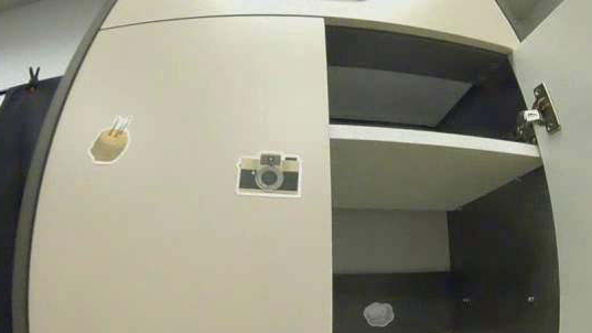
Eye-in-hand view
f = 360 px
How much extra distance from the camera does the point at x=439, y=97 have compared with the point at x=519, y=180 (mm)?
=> Around 157 mm, I think.
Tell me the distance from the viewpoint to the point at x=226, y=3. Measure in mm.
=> Looks like 382 mm.
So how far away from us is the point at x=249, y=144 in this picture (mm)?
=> It's about 295 mm away.
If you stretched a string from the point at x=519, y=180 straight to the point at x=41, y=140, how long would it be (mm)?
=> 547 mm
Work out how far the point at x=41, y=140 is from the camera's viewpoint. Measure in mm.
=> Around 284 mm.
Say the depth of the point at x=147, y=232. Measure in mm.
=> Close to 256 mm.
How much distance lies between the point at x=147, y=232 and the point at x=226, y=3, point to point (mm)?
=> About 311 mm.
